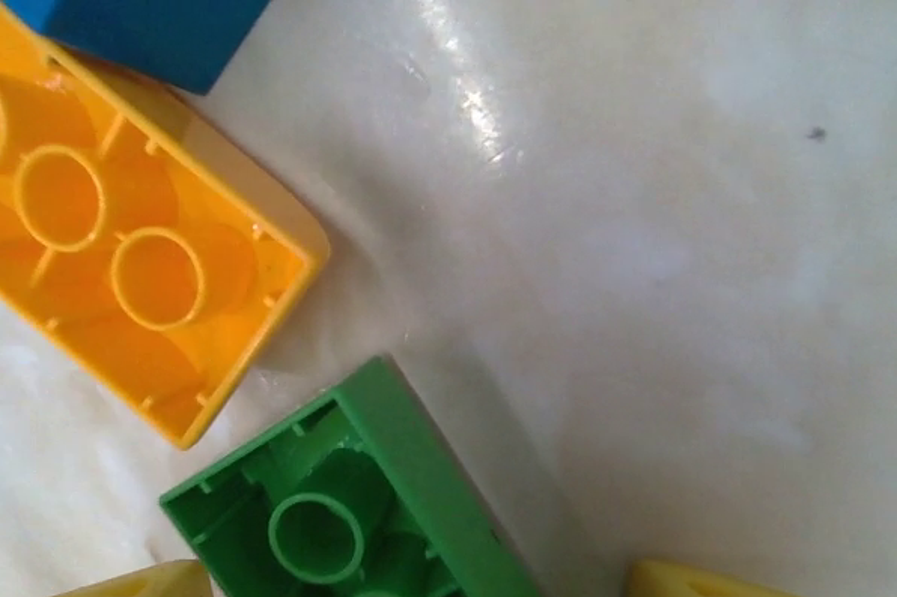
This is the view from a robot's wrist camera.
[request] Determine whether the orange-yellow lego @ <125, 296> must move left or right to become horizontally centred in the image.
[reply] Right
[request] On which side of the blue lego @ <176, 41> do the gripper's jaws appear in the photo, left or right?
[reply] Right
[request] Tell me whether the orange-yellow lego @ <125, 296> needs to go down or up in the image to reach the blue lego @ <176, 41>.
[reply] Up
